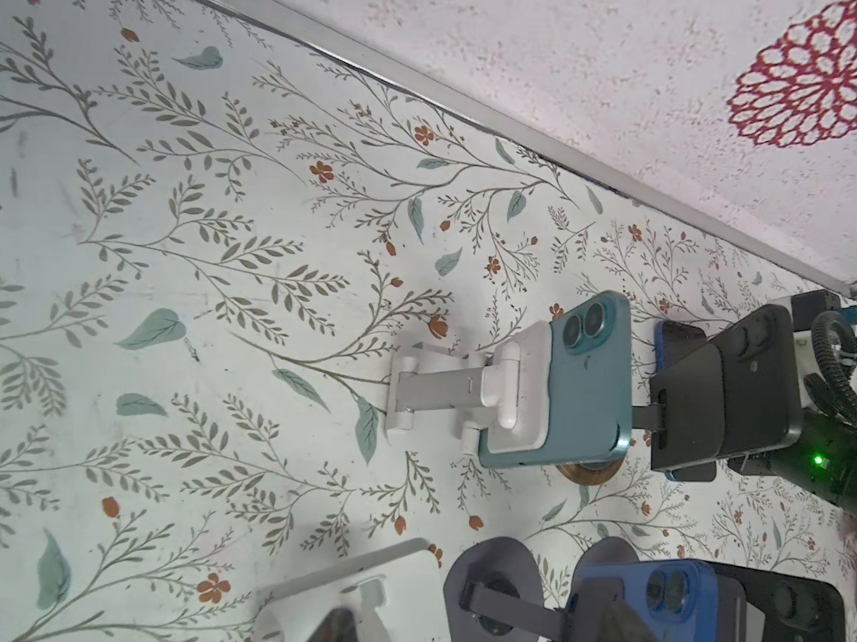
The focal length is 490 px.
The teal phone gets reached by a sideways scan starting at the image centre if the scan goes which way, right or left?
Right

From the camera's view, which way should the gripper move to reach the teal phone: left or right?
Right

